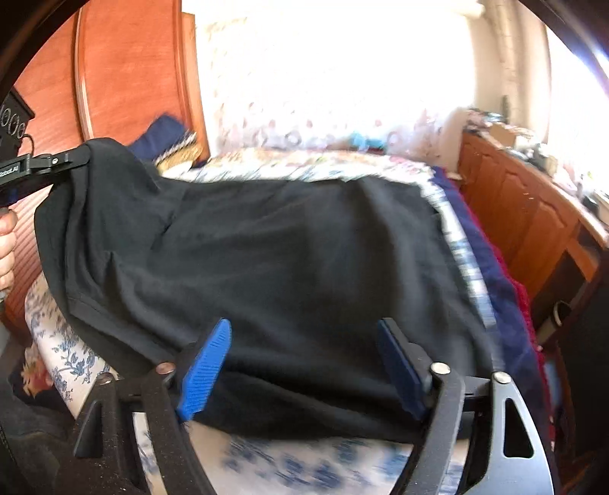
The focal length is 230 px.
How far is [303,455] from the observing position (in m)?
0.11

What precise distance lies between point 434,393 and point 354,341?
0.302ft

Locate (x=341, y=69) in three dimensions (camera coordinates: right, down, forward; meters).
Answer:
(0.319, -1.496, 1.394)

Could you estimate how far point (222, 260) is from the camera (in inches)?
9.14

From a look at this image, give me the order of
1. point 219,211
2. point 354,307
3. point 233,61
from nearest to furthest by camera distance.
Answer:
point 354,307 → point 219,211 → point 233,61

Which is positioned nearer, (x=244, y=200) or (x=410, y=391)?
(x=410, y=391)

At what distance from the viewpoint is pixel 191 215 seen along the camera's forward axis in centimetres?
29.4

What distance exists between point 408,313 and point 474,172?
186.4 centimetres

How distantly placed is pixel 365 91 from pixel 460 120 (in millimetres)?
832

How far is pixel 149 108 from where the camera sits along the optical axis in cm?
77.4

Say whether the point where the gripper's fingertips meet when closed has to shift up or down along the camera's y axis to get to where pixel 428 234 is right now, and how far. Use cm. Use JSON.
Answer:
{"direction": "up", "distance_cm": 6.4}

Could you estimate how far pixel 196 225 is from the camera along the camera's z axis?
27.7 centimetres

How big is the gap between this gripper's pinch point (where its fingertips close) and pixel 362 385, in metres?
0.06

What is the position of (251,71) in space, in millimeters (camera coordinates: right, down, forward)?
(-422, -1607, 1501)

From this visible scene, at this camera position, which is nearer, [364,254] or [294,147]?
[364,254]

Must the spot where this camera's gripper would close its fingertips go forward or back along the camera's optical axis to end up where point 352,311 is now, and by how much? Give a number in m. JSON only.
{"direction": "forward", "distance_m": 0.038}

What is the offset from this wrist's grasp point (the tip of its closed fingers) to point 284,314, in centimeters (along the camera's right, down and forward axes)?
(-1.4, 0.4, 4.9)

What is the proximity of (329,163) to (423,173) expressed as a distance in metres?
0.52

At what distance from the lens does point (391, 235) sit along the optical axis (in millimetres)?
199

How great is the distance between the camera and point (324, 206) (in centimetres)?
26.1

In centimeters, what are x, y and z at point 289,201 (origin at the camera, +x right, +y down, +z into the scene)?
(-1.4, -7.3, 28.7)

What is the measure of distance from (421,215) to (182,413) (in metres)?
0.28

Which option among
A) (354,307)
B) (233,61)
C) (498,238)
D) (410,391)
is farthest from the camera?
(233,61)

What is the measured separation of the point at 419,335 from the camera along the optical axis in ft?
0.45

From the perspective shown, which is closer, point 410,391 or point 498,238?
point 410,391

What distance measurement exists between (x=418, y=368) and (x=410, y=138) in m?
2.04

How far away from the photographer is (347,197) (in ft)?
0.87
